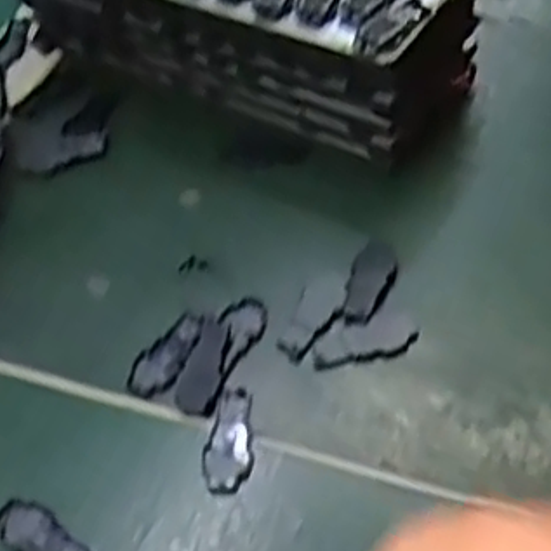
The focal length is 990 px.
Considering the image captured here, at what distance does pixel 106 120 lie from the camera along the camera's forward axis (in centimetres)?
44.9

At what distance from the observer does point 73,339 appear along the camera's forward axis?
37.5 cm

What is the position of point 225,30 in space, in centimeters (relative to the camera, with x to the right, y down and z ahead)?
(-2.1, -10.1, 41.2)

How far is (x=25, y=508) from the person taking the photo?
1.065 feet

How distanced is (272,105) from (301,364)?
13.0 cm

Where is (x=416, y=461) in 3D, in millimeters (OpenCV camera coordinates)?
(47, 62, 330)

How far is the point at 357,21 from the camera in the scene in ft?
1.28

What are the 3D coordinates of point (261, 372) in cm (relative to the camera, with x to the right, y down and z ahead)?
(-0.5, 3.5, 35.5)

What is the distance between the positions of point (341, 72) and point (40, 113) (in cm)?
14.9

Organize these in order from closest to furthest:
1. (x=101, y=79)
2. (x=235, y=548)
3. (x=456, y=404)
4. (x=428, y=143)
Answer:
(x=235, y=548), (x=456, y=404), (x=428, y=143), (x=101, y=79)

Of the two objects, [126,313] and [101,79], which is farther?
[101,79]

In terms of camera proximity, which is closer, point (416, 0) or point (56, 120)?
point (416, 0)

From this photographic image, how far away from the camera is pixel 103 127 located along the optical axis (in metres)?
0.44

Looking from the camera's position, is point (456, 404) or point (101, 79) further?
point (101, 79)

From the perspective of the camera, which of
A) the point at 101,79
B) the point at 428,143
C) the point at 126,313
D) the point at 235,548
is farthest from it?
the point at 101,79

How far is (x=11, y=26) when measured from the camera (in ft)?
1.66

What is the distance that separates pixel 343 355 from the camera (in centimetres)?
35.6

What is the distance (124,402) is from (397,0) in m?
0.19

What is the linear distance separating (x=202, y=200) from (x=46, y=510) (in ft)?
0.49

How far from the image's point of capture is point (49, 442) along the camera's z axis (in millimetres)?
344

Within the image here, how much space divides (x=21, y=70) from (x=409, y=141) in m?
0.20

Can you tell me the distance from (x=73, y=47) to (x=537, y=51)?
0.730 feet

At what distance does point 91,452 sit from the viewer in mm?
339
